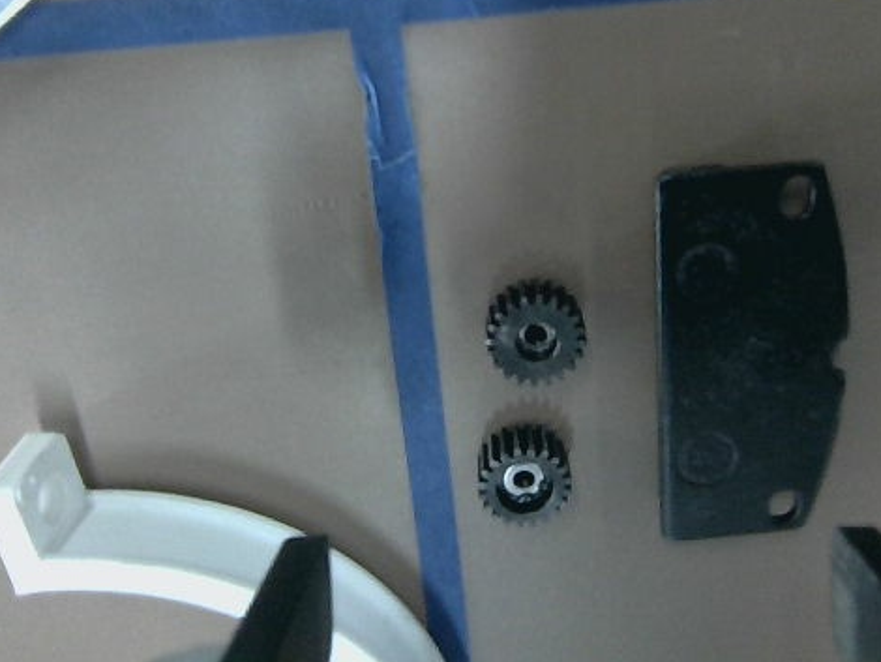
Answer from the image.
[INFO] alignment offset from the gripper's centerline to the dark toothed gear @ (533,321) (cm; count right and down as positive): (-1, -4)
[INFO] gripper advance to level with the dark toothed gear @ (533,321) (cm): 3
